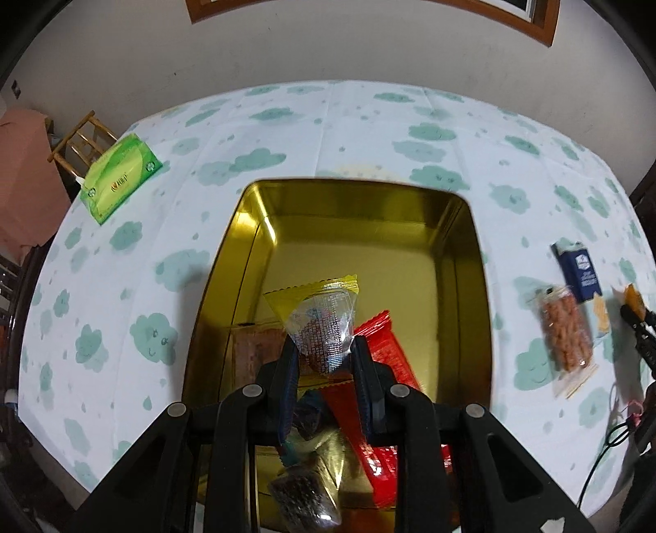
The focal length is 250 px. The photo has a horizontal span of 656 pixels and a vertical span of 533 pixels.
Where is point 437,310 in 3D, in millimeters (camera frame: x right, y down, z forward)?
(85, 24, 181)

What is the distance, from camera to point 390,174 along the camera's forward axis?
245 mm

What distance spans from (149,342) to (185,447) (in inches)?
7.07

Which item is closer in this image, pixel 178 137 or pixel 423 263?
pixel 423 263

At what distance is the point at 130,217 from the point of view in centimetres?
25.5

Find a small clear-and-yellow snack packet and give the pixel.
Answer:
(324, 324)

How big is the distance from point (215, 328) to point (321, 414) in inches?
3.48

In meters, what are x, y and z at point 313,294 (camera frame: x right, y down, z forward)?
(-0.006, 0.007, 0.112)

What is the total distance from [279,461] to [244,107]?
0.479 m

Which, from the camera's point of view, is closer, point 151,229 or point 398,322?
point 398,322

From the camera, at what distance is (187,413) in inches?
2.52

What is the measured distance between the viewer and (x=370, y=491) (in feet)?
0.419

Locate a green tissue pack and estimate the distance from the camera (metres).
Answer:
[121, 176], 0.244 metres

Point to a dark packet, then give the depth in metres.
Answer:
(304,491), 0.088 metres

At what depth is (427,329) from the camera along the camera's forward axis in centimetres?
17.6

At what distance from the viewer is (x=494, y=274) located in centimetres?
19.0

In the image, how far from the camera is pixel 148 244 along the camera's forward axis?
23.1 centimetres

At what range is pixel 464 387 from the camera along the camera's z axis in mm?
142

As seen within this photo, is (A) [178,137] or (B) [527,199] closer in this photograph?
(B) [527,199]

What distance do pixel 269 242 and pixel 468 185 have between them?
22.0cm

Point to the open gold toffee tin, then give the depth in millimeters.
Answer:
(463,229), 169 millimeters

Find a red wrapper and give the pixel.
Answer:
[381, 357]
